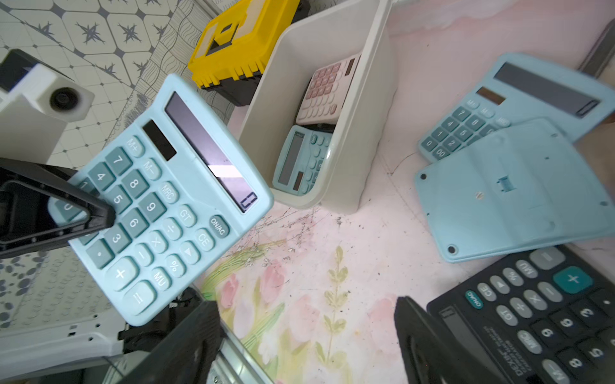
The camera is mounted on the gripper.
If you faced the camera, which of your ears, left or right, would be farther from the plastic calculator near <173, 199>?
left
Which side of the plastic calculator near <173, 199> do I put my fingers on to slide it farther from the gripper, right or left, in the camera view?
right
